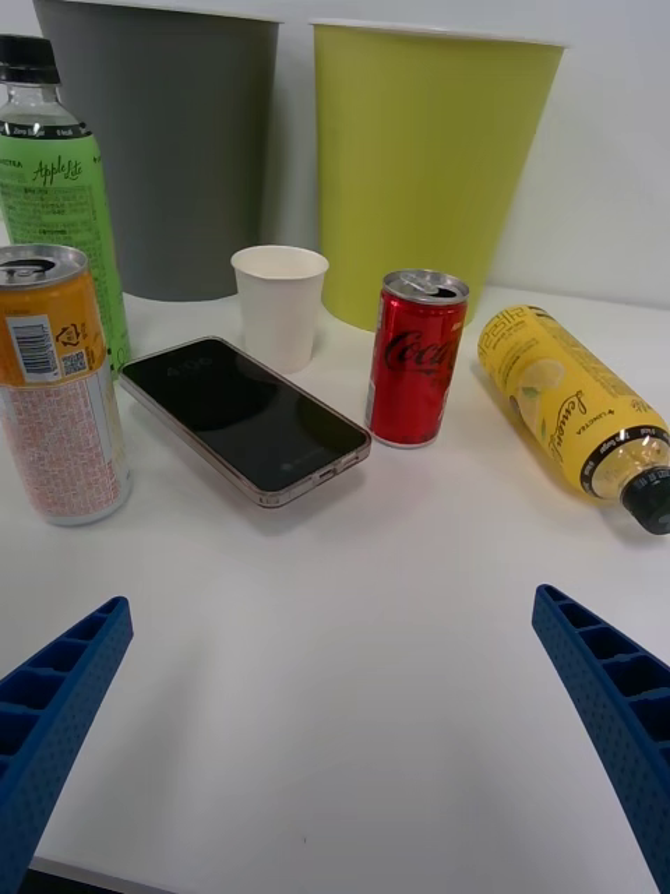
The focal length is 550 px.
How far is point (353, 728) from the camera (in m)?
0.216
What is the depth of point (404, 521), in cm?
31.1
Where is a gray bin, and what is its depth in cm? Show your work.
Position in the image: (162, 147)
Endpoints: (132, 295), (156, 10)
Span in the image = √((156 - 132)² + (295 - 10)²) = 286 px
Real span ≈ 22.9 cm
Depth = focal length × real span / span in the image = 550 × 22.9 / 286 = 44.0 cm
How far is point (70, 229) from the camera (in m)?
0.333
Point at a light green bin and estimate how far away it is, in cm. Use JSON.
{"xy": [425, 168], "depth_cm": 41.2}
